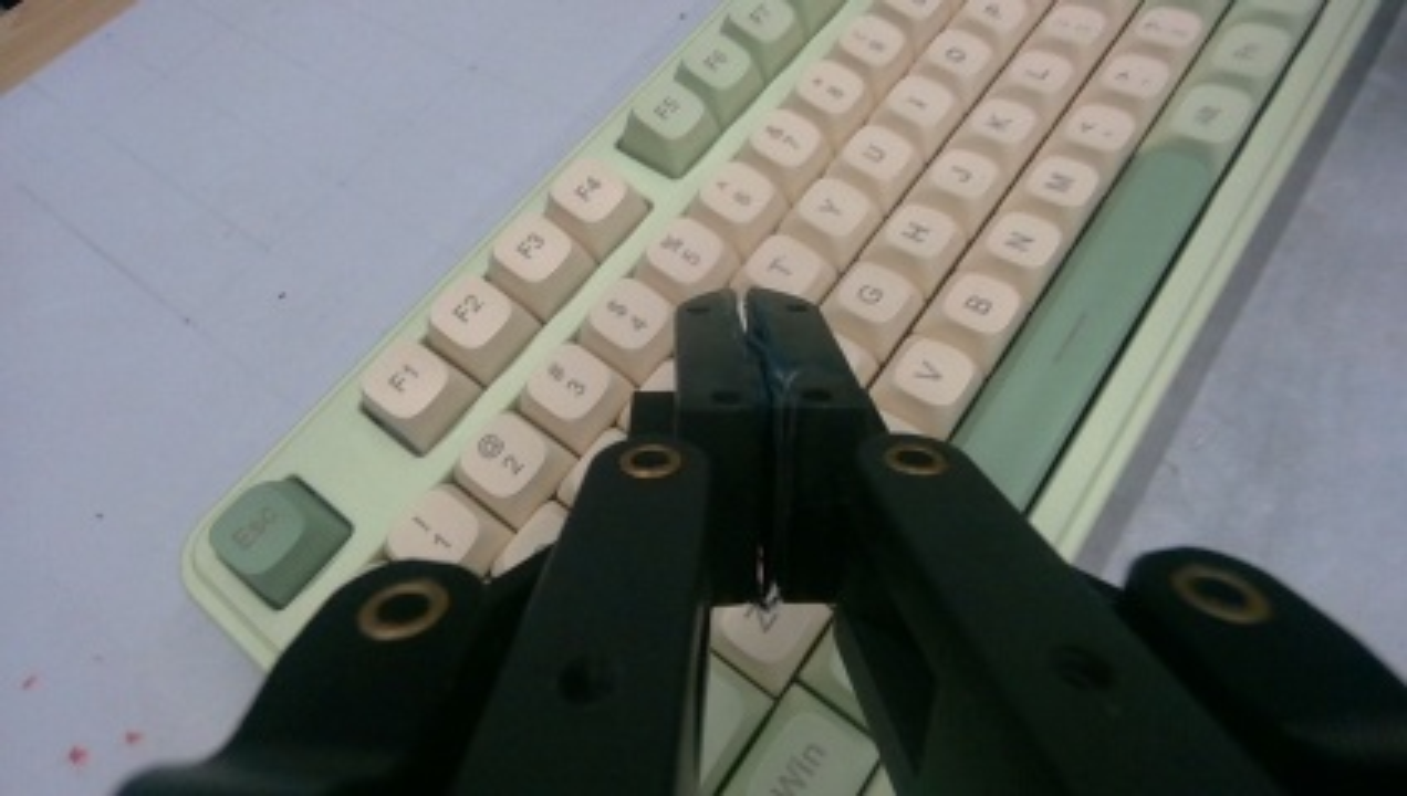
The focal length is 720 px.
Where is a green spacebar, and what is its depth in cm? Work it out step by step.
Pixel: (1017, 422)
Endpoints: (1047, 296), (1124, 342)
Span in pixels = √((1124 - 1047)² + (342 - 296)²) = 90 px
True span ≈ 1.7 cm
Distance = focal length · true span / span in pixels = 720 · 1.7 / 90 = 13.6 cm
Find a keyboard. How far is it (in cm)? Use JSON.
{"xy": [990, 170], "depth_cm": 15.9}
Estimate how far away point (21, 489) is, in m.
0.19
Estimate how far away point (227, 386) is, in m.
0.20
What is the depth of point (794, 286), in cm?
15.1
